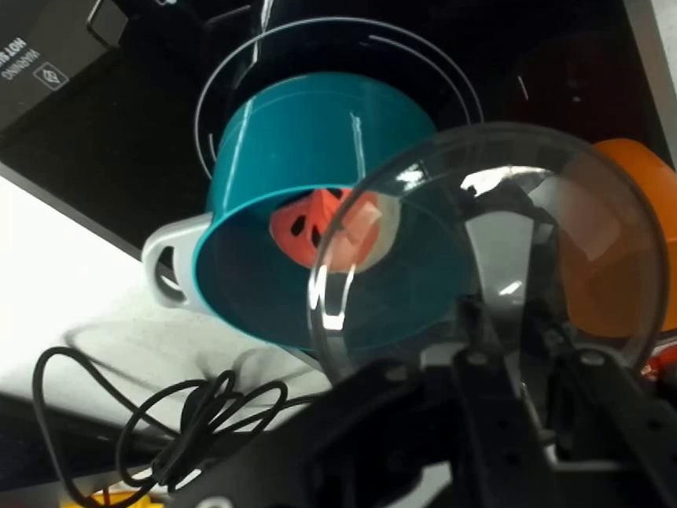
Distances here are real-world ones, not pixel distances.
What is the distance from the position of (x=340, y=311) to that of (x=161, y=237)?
7.9 cm

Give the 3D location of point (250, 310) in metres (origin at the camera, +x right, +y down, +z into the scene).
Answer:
(-0.041, 0.027, 0.279)

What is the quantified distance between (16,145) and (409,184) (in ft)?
0.716

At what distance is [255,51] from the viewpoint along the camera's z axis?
25.4cm

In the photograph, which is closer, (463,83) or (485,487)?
(485,487)

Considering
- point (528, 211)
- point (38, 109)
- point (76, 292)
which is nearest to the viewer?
point (528, 211)

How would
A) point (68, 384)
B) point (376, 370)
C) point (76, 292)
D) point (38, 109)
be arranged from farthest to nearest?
point (68, 384) → point (76, 292) → point (38, 109) → point (376, 370)

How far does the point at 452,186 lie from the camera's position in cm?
17.1

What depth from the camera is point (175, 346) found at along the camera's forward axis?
1.512 ft

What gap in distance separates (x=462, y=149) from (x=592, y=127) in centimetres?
15.3

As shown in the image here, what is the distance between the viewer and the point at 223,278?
262 mm

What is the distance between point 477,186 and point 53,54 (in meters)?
0.194

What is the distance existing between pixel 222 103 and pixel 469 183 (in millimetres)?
148

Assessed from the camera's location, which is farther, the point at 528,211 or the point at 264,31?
the point at 264,31

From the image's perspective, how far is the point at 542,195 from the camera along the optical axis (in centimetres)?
16.9

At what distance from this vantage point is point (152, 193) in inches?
12.71

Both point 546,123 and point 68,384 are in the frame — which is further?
point 68,384

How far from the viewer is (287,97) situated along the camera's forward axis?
0.800ft

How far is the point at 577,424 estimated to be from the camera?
0.114 meters

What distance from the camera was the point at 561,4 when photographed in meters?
0.234

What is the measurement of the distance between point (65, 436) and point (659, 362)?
0.526m

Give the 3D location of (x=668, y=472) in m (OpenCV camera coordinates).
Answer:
(0.048, 0.032, 0.080)

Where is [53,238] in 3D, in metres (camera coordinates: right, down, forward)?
(-0.166, -0.009, 0.358)
